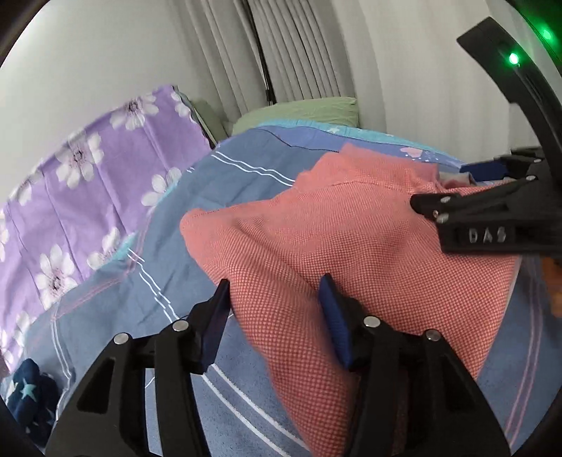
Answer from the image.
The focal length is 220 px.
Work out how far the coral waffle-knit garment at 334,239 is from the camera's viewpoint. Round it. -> Roughly 12 centimeters from the viewpoint.
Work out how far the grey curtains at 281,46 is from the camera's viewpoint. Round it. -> Roughly 59 centimeters from the viewpoint.
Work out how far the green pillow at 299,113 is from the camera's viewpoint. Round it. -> Roughly 55 centimeters from the viewpoint.
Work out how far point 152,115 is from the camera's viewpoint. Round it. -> Roughly 70 centimeters from the viewpoint.
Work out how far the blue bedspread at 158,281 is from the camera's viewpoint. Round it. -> Roughly 34 centimeters from the viewpoint.
